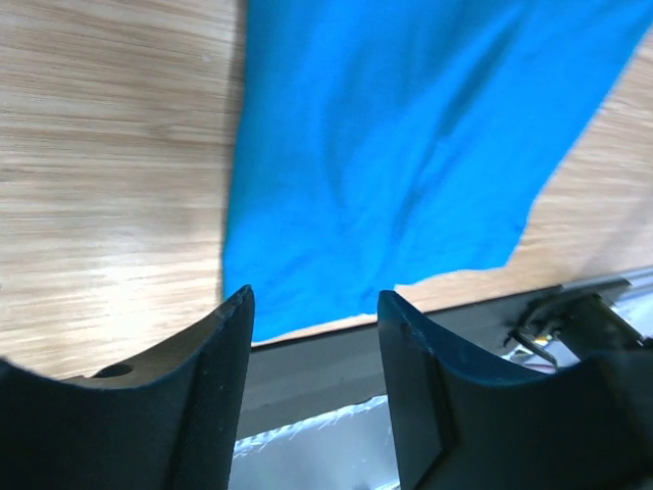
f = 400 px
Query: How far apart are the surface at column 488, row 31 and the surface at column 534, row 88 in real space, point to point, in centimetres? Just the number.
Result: 5.1
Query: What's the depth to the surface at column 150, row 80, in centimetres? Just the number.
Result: 11.8
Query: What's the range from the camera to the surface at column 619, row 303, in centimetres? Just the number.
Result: 55.0
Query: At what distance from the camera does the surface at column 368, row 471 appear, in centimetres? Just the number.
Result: 52.7
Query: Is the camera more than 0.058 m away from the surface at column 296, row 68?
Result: yes
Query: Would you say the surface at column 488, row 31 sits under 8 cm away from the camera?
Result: no
